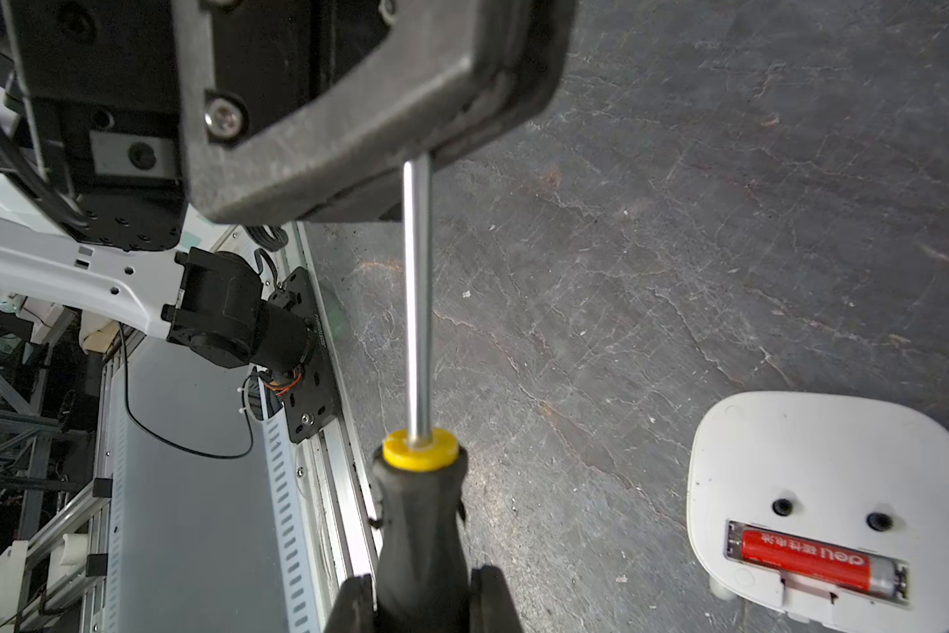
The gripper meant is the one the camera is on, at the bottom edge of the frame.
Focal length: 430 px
**Exercise: find the lateral displacement from the fingertips to the alarm at [829, 518]. Measure in inches.**
Right 6.9 in.

**Does the end effector need a leftward or rightward shift to align with the battery at [811, 559]?**
Right.

**How far ahead of the fingertips, in the direction they point, is the battery at [811, 559]? Measure in inches.**
2.7 in.

**Along the gripper's forward direction, how far do the fingertips have left to the alarm at [829, 518]? Measure in inches.**
3.0 in.

